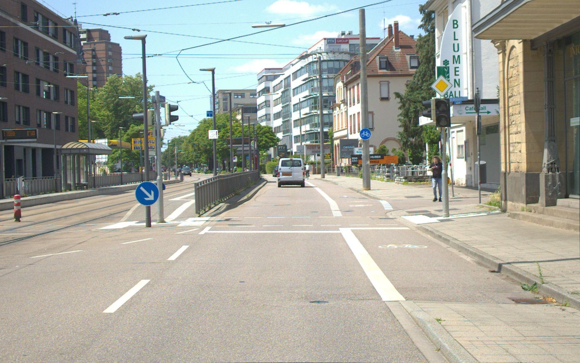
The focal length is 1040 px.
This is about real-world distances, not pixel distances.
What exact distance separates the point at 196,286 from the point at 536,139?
13.2 meters

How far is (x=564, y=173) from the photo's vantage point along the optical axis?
74.5 feet

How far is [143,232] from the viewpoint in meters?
24.9

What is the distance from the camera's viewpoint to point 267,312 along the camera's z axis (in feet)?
35.6

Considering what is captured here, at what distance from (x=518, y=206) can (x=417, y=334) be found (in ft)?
57.4

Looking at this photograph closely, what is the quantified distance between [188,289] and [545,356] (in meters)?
5.85

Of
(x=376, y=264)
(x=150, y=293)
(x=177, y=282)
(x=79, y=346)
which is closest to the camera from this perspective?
(x=79, y=346)

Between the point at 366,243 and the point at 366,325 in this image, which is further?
the point at 366,243

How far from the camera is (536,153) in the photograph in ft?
79.5

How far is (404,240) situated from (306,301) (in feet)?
32.3

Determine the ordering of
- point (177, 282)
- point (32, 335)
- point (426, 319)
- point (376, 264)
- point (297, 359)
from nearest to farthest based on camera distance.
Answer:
point (297, 359) < point (32, 335) < point (426, 319) < point (177, 282) < point (376, 264)

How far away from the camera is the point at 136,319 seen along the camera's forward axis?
10252 mm

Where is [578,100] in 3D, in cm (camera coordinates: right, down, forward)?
(677, -179, 2412)

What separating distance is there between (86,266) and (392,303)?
6.23 meters

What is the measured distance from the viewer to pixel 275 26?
53.0m

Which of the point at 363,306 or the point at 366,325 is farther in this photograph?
the point at 363,306

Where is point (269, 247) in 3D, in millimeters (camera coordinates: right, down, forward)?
(-353, 1323, 19714)

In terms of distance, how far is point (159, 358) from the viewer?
27.0 feet

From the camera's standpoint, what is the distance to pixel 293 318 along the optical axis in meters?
10.4

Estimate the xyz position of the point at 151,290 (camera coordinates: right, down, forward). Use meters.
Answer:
(-1.68, 1.37, 12.74)

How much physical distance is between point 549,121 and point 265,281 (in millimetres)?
12427

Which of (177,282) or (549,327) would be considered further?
(177,282)

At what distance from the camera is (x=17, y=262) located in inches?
687
